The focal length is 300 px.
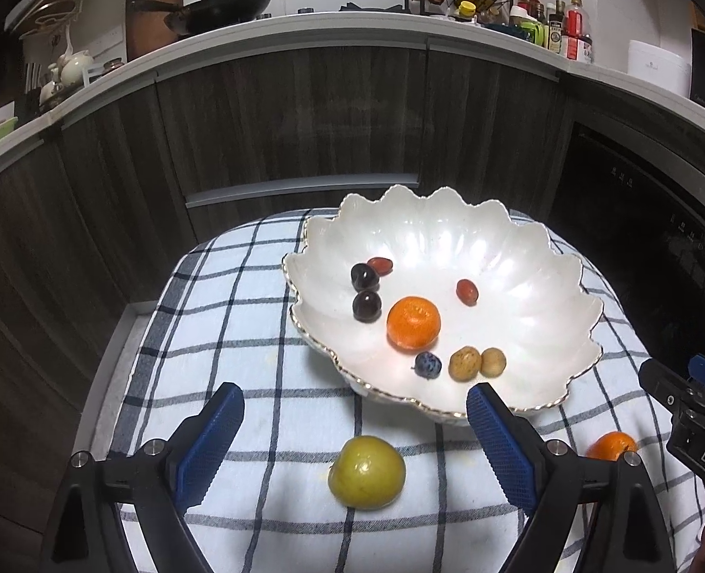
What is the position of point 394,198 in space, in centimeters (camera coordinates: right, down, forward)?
(4.9, -10.4, 33.9)

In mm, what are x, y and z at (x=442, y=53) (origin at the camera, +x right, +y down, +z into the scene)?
(187, -498, 474)

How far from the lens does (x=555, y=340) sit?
8.77 inches

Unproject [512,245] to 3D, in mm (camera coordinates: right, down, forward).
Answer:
(184, -49, 310)

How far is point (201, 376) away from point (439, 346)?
212 millimetres

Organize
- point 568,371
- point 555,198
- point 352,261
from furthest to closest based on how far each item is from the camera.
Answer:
point 555,198
point 352,261
point 568,371

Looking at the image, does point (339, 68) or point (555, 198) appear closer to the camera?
point (339, 68)

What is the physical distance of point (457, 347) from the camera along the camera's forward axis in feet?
0.812

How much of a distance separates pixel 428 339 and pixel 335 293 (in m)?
0.099

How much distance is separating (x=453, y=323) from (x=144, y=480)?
0.264 m

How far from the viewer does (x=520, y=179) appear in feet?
2.247

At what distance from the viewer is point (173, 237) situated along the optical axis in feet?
2.366

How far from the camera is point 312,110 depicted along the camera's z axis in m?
0.558

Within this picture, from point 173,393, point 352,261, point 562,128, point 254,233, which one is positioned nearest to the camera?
point 173,393

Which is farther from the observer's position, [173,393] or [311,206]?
[311,206]

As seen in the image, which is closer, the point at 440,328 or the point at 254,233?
the point at 440,328

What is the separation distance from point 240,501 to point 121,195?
0.806 m

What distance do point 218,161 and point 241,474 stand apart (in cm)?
65.1

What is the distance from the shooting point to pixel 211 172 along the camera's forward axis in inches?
24.47

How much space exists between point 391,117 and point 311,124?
172mm

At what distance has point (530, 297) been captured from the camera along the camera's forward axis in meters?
0.277

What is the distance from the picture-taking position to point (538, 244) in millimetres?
286

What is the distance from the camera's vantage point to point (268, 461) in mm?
181
